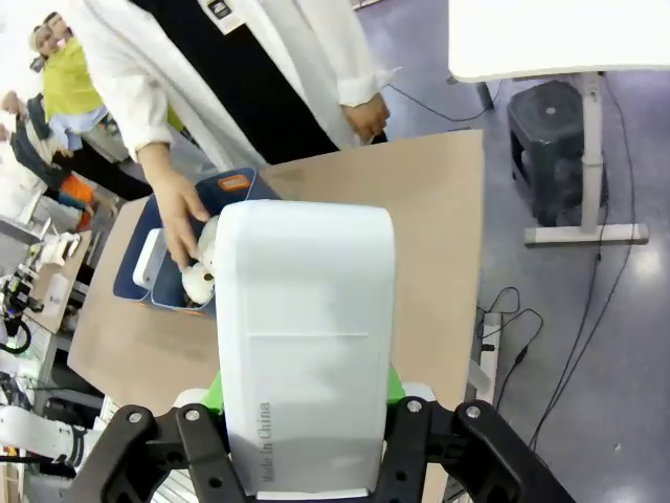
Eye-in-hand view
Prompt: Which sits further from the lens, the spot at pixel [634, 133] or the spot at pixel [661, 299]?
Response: the spot at pixel [634, 133]

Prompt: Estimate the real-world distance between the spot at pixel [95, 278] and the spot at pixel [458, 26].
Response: about 1338mm

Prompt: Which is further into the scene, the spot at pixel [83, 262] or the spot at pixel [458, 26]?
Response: the spot at pixel [83, 262]

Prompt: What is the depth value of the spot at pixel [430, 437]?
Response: about 98mm

